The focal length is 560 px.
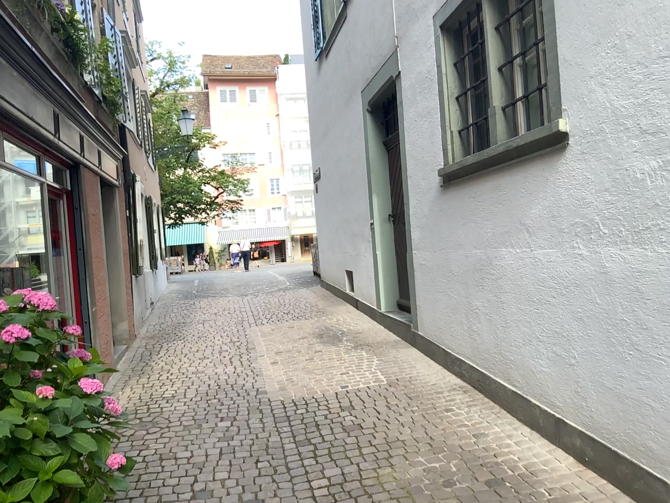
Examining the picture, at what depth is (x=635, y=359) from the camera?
8.75 feet

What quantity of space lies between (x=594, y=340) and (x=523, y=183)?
3.66 feet

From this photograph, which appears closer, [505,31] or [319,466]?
[319,466]

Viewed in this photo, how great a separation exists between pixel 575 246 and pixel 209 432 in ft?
9.21

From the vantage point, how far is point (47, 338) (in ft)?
7.97

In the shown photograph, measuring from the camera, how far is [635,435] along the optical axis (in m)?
2.71

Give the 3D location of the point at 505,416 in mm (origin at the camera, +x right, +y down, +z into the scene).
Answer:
(1240, 1162, 3943)

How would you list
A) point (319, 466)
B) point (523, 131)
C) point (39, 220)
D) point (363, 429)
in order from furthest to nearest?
point (39, 220) > point (363, 429) > point (523, 131) > point (319, 466)

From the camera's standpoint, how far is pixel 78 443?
7.18 ft

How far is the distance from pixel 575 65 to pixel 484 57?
4.71 feet

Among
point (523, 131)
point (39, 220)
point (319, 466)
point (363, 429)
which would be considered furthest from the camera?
point (39, 220)

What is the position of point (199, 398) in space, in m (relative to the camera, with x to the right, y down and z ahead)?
(-1.15, 1.29, 4.92)

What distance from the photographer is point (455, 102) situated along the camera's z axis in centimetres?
477

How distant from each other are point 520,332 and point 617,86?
1735 mm

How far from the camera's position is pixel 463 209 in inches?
180

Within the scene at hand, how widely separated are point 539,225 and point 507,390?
4.19ft

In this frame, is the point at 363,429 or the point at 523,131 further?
the point at 363,429

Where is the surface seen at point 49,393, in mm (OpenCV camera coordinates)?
(-1093, 552, 2184)

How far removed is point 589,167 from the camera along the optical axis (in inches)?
115

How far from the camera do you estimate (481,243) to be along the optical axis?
4.28 meters

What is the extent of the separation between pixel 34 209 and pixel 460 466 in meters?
3.54

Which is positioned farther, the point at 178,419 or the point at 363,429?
the point at 178,419

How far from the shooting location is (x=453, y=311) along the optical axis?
16.4ft
